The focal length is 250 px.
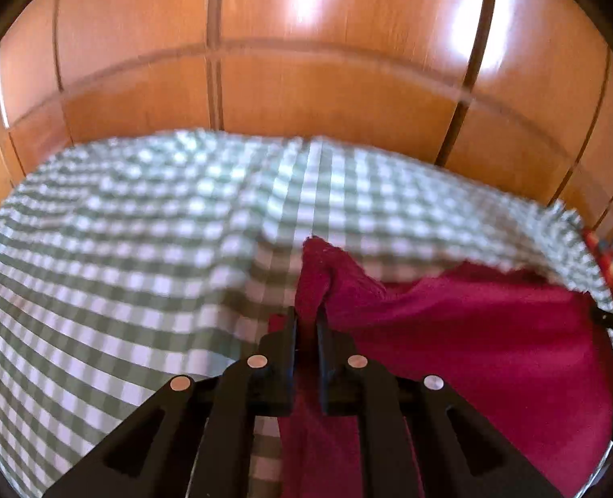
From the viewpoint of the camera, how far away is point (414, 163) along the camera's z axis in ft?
1.045

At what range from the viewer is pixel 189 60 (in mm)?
260

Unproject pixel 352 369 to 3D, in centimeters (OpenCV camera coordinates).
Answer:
(1.5, 3.8, 7.1)

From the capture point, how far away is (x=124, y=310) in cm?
14.6

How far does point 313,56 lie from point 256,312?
33.3cm

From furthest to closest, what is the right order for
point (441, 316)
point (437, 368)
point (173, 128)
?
point (173, 128) > point (441, 316) > point (437, 368)

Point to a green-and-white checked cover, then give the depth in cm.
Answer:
(141, 234), 19.4 cm

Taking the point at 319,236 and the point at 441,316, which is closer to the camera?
the point at 441,316

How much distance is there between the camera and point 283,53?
26.5 centimetres

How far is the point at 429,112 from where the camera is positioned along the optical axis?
313mm

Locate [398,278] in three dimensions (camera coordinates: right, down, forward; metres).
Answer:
(0.074, 0.024, 0.188)

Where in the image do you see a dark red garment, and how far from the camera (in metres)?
(483, 338), 0.135 metres

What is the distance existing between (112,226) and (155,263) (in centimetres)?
8.5

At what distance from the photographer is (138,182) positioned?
0.779 ft

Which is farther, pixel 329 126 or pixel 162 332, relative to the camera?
pixel 329 126

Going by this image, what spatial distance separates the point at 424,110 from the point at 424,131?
37mm

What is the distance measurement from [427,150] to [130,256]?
1.453 feet

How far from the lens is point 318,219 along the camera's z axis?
222mm

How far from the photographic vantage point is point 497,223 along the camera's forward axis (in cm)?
26.4
